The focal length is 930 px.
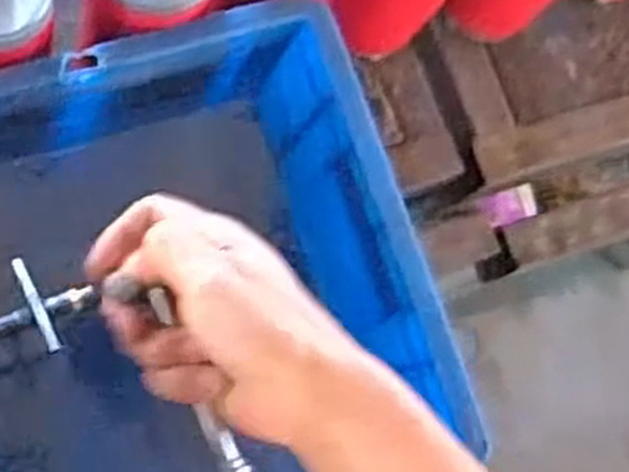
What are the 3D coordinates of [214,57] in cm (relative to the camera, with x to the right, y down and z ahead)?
(-6.4, -10.8, 58.5)

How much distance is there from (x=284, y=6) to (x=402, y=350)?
0.706 feet

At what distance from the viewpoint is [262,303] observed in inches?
16.68

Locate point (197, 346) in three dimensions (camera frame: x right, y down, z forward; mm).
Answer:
(-56, 53, 442)

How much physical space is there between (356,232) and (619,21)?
0.340 m

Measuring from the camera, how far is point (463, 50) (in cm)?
78.5

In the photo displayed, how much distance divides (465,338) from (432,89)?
0.889 m

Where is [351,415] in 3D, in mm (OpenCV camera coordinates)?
(15, 81, 428)

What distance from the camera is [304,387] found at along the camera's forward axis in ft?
1.413

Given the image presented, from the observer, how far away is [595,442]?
1.522 m

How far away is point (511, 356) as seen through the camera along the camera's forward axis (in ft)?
5.159

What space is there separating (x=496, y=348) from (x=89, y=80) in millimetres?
1166

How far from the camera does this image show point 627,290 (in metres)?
1.675

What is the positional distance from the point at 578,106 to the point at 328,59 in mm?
293

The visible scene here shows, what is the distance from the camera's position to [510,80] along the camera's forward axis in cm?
78.4

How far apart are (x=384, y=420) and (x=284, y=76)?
285mm

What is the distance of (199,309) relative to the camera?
0.423 m

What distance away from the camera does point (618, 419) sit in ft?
5.354
